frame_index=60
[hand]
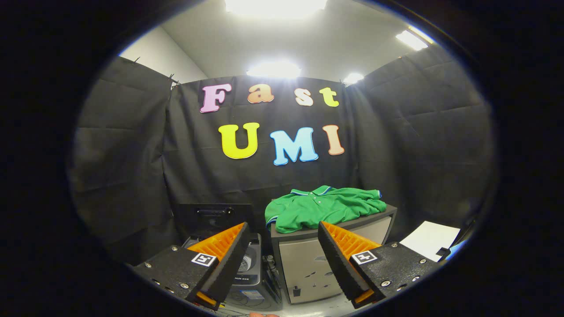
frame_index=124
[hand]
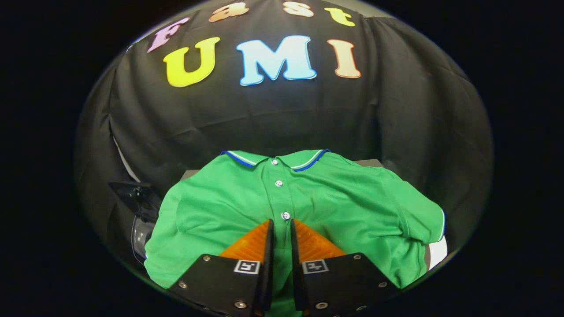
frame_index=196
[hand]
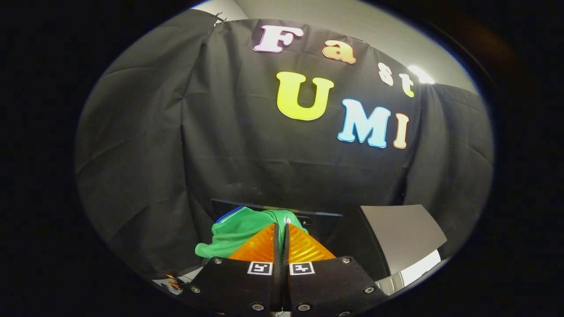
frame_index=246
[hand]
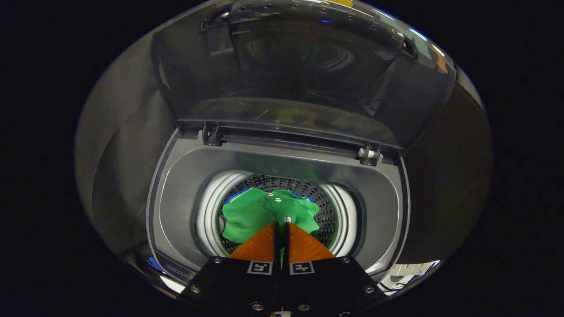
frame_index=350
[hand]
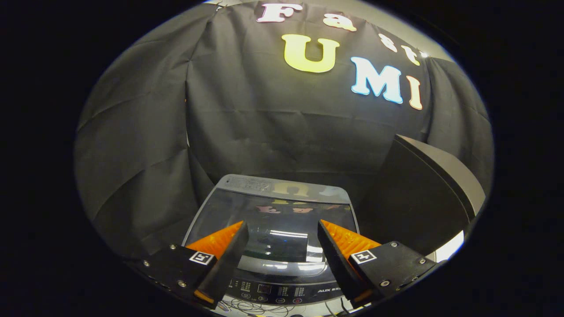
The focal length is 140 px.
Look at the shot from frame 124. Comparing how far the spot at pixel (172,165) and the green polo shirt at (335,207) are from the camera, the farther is the spot at pixel (172,165).
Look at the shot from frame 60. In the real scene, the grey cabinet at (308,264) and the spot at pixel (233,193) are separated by 85 cm, point to point.
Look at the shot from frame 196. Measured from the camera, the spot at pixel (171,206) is 54 cm away.
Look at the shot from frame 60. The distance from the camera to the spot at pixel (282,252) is 32 cm.
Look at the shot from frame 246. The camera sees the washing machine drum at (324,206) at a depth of 22 cm.
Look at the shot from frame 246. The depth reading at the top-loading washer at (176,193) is 16 cm.
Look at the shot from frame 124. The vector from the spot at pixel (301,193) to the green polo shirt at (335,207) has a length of 5 cm.
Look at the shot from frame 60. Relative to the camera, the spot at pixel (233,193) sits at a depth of 104 cm.
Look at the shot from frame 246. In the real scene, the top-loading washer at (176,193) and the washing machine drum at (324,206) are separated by 23 cm, point to point.
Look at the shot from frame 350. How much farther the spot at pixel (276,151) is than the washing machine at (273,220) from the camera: 48 cm.
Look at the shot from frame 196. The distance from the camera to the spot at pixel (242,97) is 64 cm.
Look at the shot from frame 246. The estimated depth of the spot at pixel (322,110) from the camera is 14 cm.
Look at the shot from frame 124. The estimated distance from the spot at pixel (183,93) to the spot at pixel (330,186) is 80 cm.
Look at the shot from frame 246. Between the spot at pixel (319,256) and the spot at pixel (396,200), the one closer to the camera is the spot at pixel (319,256).
